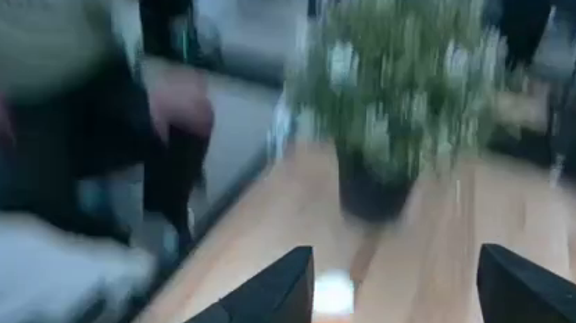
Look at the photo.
(1) Tell me the distance from the viewpoint to the surface at (200, 40).
Solution: 71.2 centimetres
(2) Verify: the surface at (256, 171) has smaller depth from the camera than the surface at (365, 169).
Solution: no
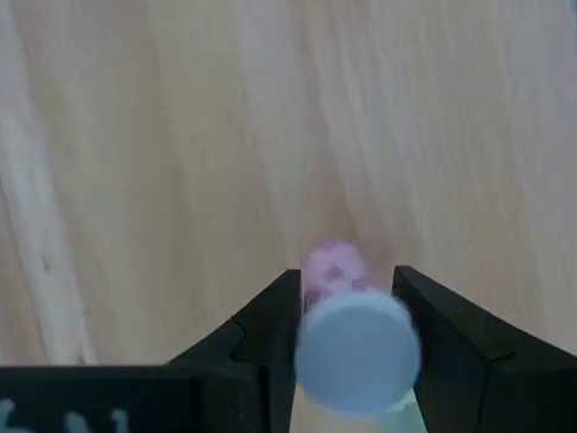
(3) Tell me the distance from the viewpoint to the surface at (10, 248).
Solution: 28.9 centimetres
(4) Verify: the surface at (321, 135) has smaller depth from the camera than the surface at (436, 393).
Solution: no
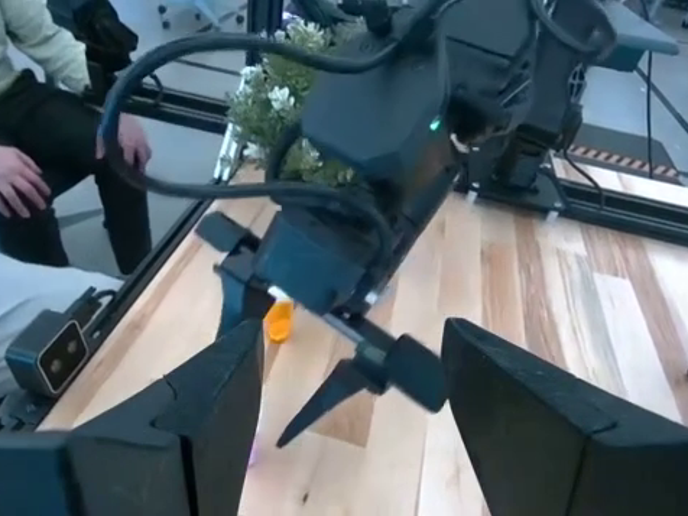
(5) Tell me the distance from the viewpoint to the surface at (470, 249).
Solution: 56.5 centimetres
(6) Verify: the surface at (474, 168) has smaller depth from the camera than the surface at (678, 107).
Solution: yes
